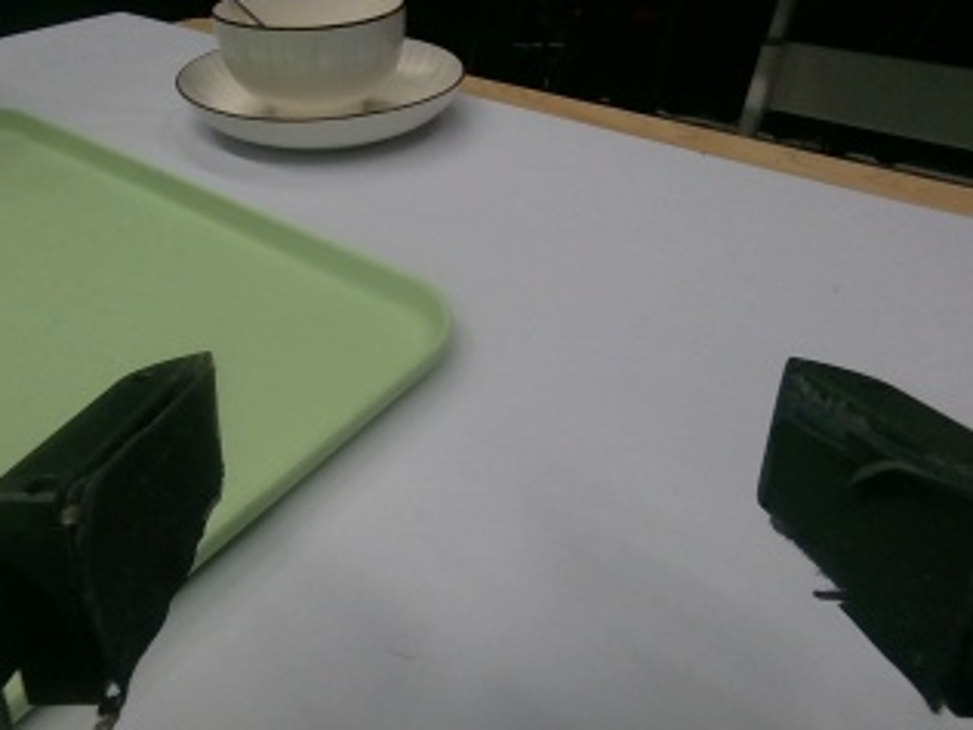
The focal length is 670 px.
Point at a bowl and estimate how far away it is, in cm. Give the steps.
Position in the image: (309, 60)
Endpoints: (223, 52), (398, 52)
Size in the image = 398 - 223 = 175 px
Real size ~ 9.9 cm
Depth = focal length * real size / size in the image = 670 * 9.9 / 175 = 37.9 cm
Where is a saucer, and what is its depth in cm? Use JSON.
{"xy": [210, 84], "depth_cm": 42.6}
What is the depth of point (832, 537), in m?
0.079
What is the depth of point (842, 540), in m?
0.077
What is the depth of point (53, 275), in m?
0.295
